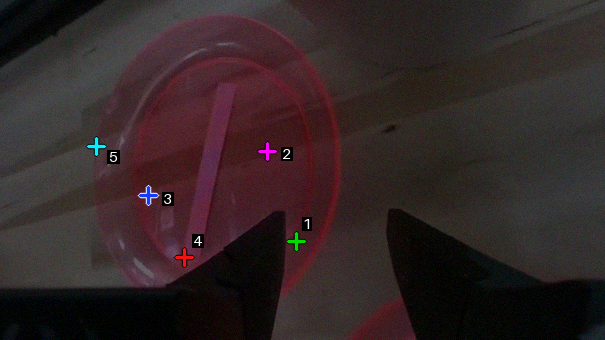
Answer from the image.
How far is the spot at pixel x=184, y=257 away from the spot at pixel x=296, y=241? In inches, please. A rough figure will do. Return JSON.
{"result_in": 3}
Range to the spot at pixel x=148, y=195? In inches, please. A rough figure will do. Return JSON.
{"result_in": 7}
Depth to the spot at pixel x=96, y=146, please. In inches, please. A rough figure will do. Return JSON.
{"result_in": 8}
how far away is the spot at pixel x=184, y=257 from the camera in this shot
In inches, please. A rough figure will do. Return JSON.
{"result_in": 7}
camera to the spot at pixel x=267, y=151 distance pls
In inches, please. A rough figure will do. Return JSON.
{"result_in": 6}
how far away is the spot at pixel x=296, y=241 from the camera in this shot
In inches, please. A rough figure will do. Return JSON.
{"result_in": 6}
